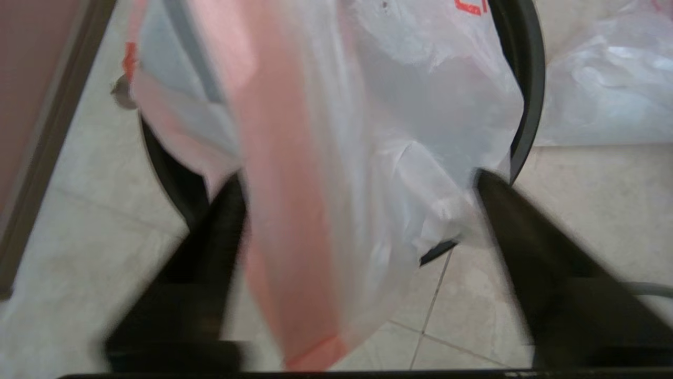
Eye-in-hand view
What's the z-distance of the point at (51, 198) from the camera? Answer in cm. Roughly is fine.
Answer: Around 54 centimeters.
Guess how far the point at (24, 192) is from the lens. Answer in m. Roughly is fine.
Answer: Around 0.52 meters.
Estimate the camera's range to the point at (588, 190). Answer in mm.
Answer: Around 430 millimeters.
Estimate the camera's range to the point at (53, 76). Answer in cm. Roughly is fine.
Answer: Around 51 centimeters.
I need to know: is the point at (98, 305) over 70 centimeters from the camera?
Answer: Nope.
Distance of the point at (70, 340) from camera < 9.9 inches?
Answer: Nope.
